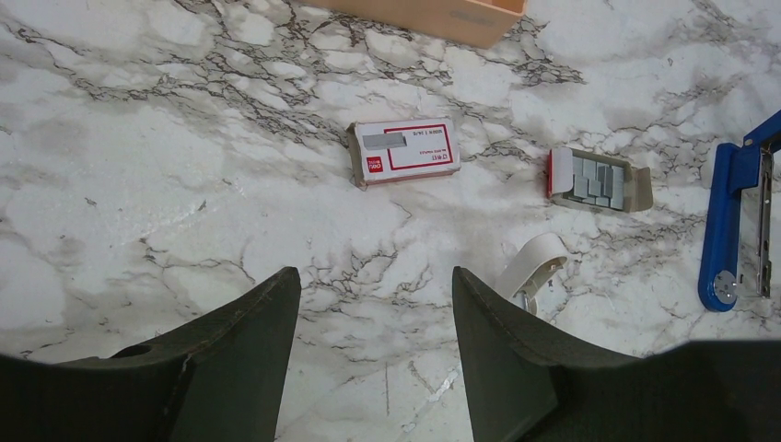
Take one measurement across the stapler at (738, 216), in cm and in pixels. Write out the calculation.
Real span ≈ 15.1 cm
Endpoints: (732, 307), (745, 136)
Apparent span = √((745 - 732)² + (307 - 136)²) = 171 px
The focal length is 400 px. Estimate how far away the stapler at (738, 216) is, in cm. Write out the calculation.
Depth = focal length × real span / apparent span = 400 × 15.1 / 171 = 35.3 cm
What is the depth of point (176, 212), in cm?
22.6
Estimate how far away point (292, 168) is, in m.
0.248
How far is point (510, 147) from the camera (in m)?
0.297
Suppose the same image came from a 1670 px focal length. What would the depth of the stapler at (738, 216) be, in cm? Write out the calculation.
Depth = focal length × real span / apparent span = 1670 × 15.1 / 171 = 147.5 cm
